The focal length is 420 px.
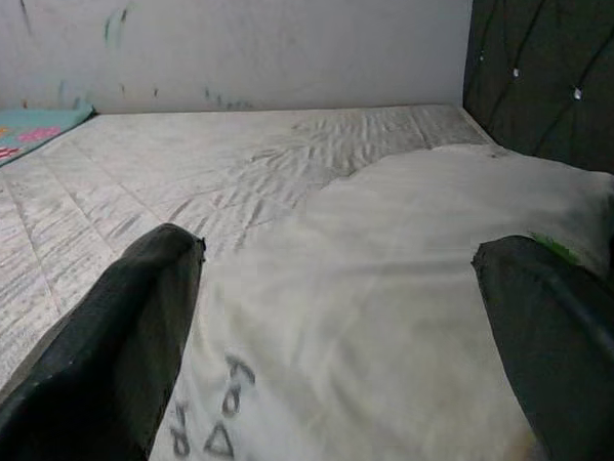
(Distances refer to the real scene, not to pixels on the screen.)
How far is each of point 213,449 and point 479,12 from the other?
1.157 metres

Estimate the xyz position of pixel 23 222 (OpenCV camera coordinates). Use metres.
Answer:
(-0.505, -0.014, 0.741)

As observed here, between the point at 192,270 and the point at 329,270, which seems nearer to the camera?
the point at 192,270

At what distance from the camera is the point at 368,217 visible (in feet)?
1.167

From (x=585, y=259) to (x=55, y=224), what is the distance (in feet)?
2.538

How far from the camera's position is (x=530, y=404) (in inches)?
3.20

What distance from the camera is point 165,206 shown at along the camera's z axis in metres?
0.768

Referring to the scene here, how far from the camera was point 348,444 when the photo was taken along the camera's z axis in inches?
7.95

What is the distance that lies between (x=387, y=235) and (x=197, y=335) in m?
0.161

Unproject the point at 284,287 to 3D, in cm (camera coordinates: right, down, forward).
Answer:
(-1.6, 4.1, 29.8)

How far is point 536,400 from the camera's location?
0.079 metres

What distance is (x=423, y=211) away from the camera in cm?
35.6

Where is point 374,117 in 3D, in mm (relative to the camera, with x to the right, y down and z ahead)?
(193, -322, 1190)

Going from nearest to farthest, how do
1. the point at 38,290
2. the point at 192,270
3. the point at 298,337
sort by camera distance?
the point at 192,270, the point at 298,337, the point at 38,290

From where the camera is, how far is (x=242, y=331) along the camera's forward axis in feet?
0.891

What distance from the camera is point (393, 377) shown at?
0.231 m

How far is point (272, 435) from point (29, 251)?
23.94 inches

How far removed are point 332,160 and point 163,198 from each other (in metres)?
0.366

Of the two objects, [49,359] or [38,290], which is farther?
[38,290]

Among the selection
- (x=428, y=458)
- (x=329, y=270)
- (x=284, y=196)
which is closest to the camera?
(x=428, y=458)

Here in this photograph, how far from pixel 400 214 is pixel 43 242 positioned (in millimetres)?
602

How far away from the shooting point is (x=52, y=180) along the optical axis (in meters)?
0.912

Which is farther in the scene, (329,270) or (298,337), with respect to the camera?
(329,270)
